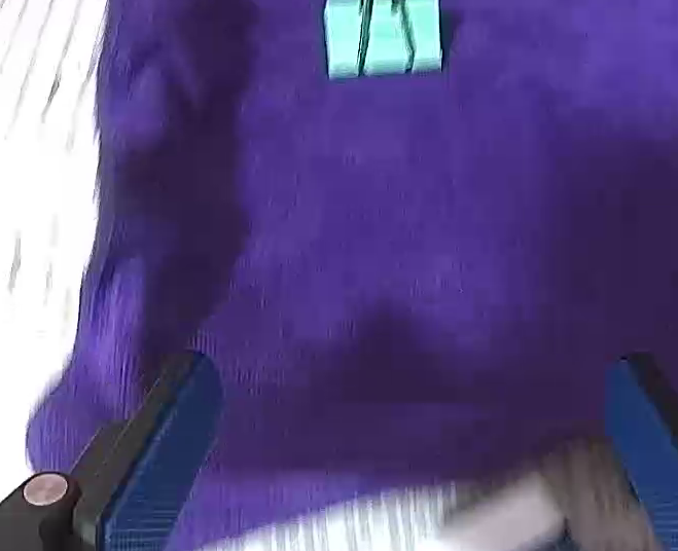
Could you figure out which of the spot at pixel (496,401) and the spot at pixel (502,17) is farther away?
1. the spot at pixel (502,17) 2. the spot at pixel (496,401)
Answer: 1. the spot at pixel (502,17)
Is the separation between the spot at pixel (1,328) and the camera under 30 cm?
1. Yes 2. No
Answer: 1. Yes
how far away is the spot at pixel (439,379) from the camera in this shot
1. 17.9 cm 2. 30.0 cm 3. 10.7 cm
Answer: 1. 17.9 cm
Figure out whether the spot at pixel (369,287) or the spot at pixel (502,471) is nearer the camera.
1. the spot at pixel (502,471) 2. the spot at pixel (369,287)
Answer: 1. the spot at pixel (502,471)
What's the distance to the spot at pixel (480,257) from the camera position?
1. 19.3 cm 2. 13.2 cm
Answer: 1. 19.3 cm
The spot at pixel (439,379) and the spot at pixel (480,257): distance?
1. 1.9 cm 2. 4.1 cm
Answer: 2. 4.1 cm
